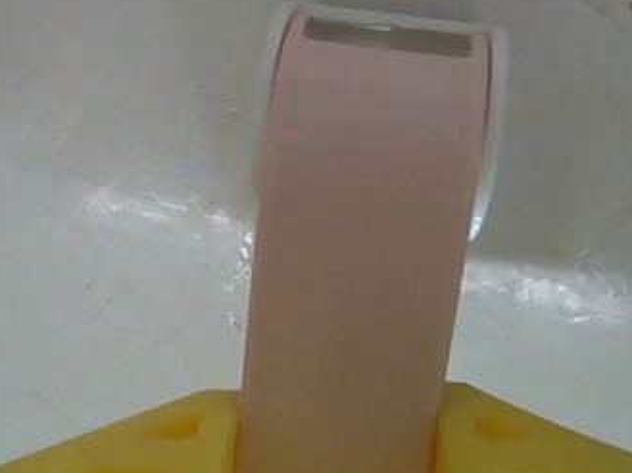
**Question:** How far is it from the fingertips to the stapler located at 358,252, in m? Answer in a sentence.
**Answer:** The stapler located at 358,252 is located 0.029 metres from the end effector's fingertips.

